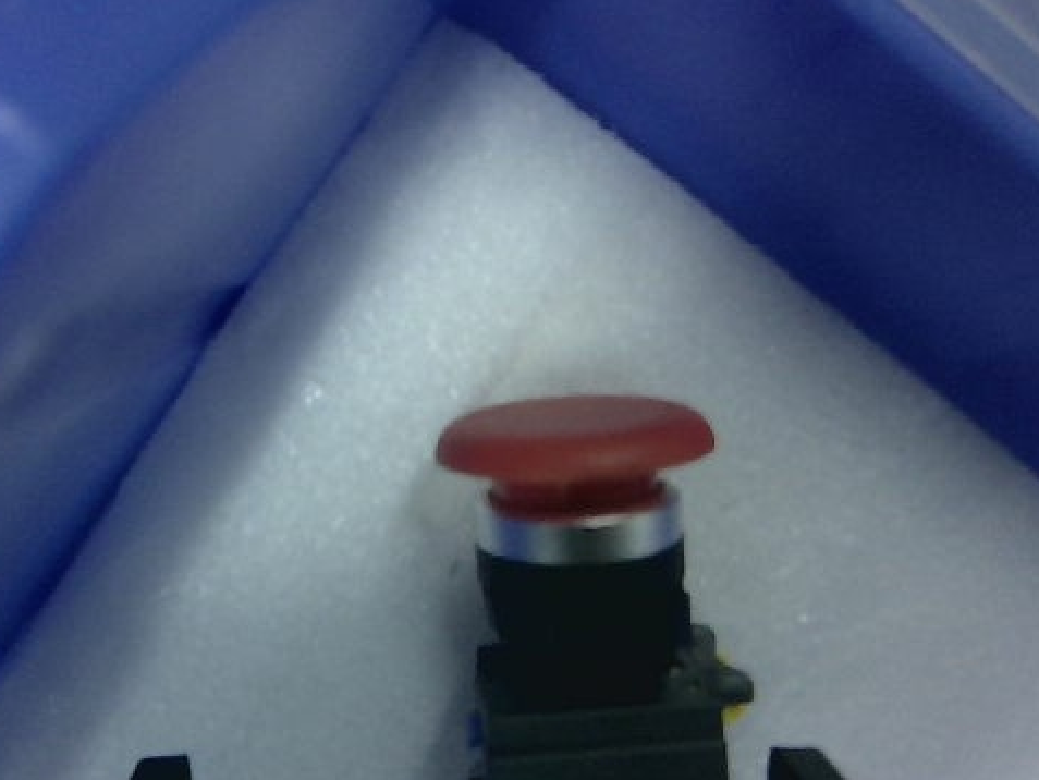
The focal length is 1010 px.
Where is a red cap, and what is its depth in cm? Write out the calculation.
Pixel: (589, 454)
Edge pixels: (438, 458), (698, 458)
Apparent span = 698 - 438 = 260 px
True span ≈ 3.4 cm
Distance = focal length * true span / apparent span = 1010 * 3.4 / 260 = 13.2 cm
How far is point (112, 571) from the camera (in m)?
0.162
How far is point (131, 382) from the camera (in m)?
0.111
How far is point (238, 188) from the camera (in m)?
0.095
